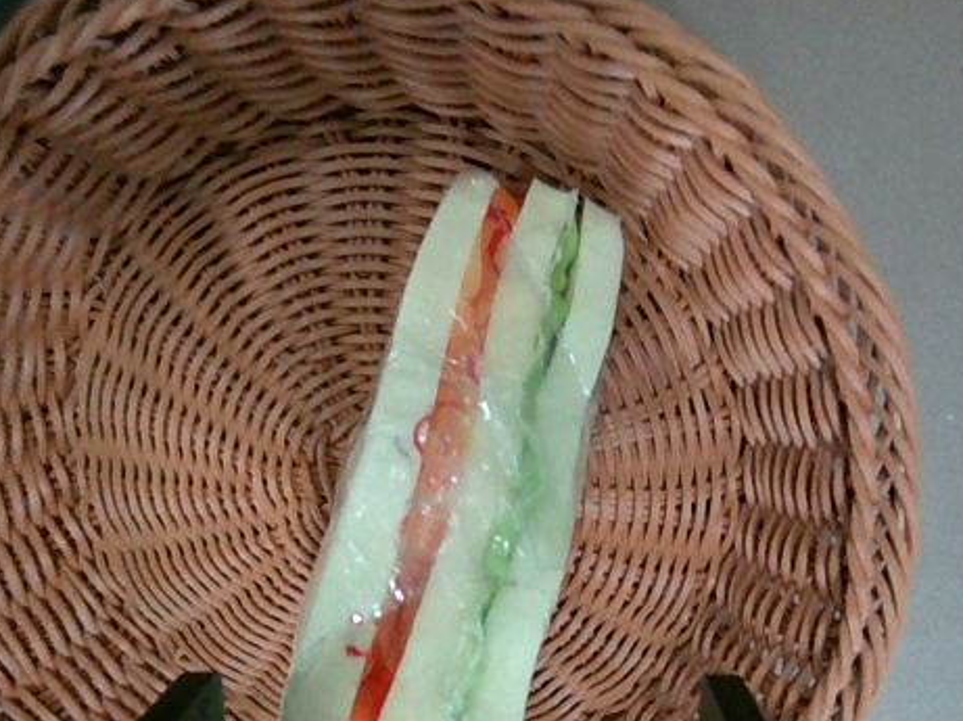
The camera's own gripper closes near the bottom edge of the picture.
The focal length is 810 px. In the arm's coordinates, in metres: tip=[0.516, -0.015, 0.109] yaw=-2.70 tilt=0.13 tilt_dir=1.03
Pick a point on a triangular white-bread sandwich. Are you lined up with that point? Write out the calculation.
Triangular white-bread sandwich: pixel (460, 519)
Spot straight below the gripper: (467, 692)
Offset right in the image: about -0.002 m
Offset up in the image: about 0.033 m
Image right, in the arm's axes = (cos(yaw), sin(yaw)) = (cos(-2.70), sin(-2.70)) = (-0.904, -0.427)
Image up, in the arm's axes = (-sin(yaw), cos(yaw)) = (0.427, -0.904)
Move = offset right * image right + offset up * image up = -0.002 * (-0.904, -0.427) + 0.033 * (0.427, -0.904) = (0.016, -0.029) m
Goal = tip + move = (0.516, -0.015) + (0.016, -0.029) = (0.532, -0.044) m
Length of the move = sqrt(0.016^2 + (-0.029)^2) = 0.033 m
Lined up (within 0.02 m)? 0.033 >= 0.02, so no
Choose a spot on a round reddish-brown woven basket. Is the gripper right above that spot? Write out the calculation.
Round reddish-brown woven basket: pixel (124, 337)
Spot straight below the gripper: (467, 692)
Offset right in the image: about -0.126 m
Offset up in the image: about 0.059 m
Image right, in the arm's axes = (cos(yaw), sin(yaw)) = (cos(-2.70), sin(-2.70)) = (-0.904, -0.427)
Image up, in the arm's axes = (-sin(yaw), cos(yaw)) = (0.427, -0.904)
Move = offset right * image right + offset up * image up = -0.126 * (-0.904, -0.427) + 0.059 * (0.427, -0.904) = (0.139, 0.000) m
Goal = tip + move = (0.516, -0.015) + (0.139, 0.000) = (0.655, -0.015) m
Length of the move = sqrt(0.139^2 + 0.000^2) = 0.139 m
Lined up (within 0.02 m)? 0.139 >= 0.02, so no
